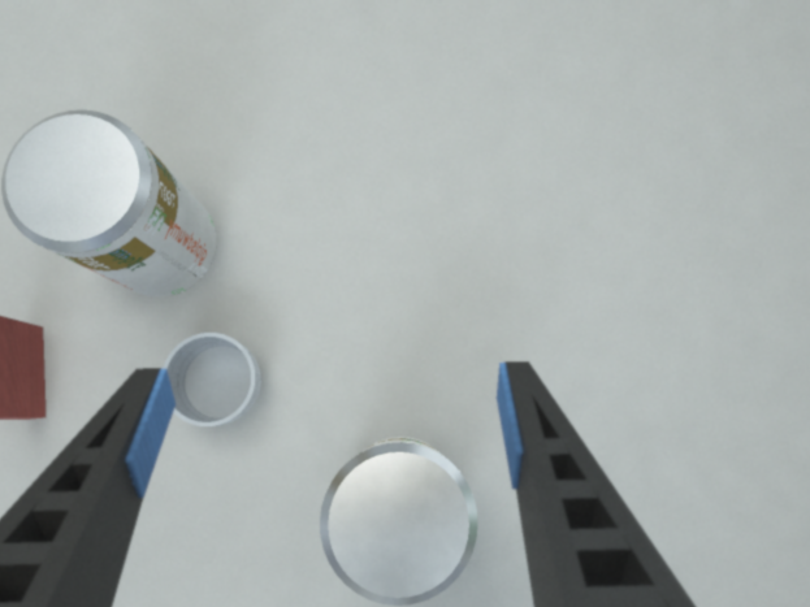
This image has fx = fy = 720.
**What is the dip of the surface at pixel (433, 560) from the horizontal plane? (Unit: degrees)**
0

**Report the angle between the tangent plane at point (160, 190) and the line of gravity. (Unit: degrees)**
0

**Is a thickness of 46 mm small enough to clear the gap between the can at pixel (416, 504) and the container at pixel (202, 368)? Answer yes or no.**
yes

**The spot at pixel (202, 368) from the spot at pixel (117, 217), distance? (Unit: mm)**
131

